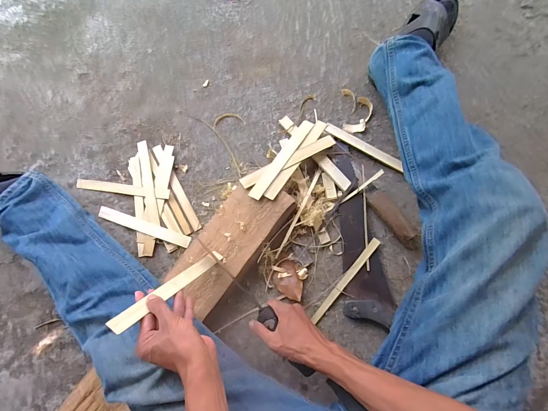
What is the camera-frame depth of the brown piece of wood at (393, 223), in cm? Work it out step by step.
Edge pixels: (371, 192), (417, 248)
Real size across the view ≈ 15.3 cm
Size in pixels = √((417 - 371)² + (248 - 192)²) = 72 px
Focal length ≈ 300 px
Depth = focal length · real size / size in pixels = 300 · 15.3 / 72 = 63.8 cm
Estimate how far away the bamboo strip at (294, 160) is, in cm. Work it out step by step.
Edge pixels: (241, 185), (333, 138)
Real size across the view ≈ 22.0 cm
Size in pixels = √((333 - 241)² + (185 - 138)²) = 103 px
Depth = focal length · real size / size in pixels = 300 · 22.0 / 103 = 64.1 cm
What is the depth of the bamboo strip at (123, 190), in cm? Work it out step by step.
Edge pixels: (76, 183), (169, 194)
Real size across the view ≈ 21.4 cm
Size in pixels = √((169 - 76)² + (194 - 183)²) = 94 px
Depth = focal length · real size / size in pixels = 300 · 21.4 / 94 = 68.3 cm
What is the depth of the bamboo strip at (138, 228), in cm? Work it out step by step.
Edge pixels: (99, 211), (189, 243)
Real size across the view ≈ 21.2 cm
Size in pixels = √((189 - 99)² + (243 - 211)²) = 96 px
Depth = focal length · real size / size in pixels = 300 · 21.2 / 96 = 66.2 cm
